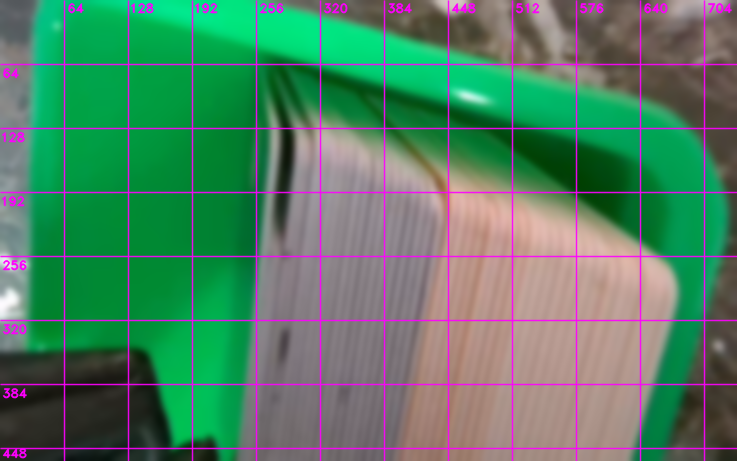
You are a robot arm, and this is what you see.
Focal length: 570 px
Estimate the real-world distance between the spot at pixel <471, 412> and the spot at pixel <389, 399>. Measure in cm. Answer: 1.0cm
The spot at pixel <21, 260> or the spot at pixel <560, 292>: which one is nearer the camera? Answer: The spot at pixel <560, 292>
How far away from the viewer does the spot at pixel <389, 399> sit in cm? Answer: 7.0cm
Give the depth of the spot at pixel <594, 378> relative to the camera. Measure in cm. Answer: 5.7cm
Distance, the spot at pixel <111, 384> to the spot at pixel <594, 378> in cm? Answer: 7.2cm
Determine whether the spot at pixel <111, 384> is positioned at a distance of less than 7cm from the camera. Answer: No
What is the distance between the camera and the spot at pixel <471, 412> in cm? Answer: 6.5cm
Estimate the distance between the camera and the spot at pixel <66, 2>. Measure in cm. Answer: 8.4cm
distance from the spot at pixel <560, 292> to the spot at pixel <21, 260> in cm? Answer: 16.5cm
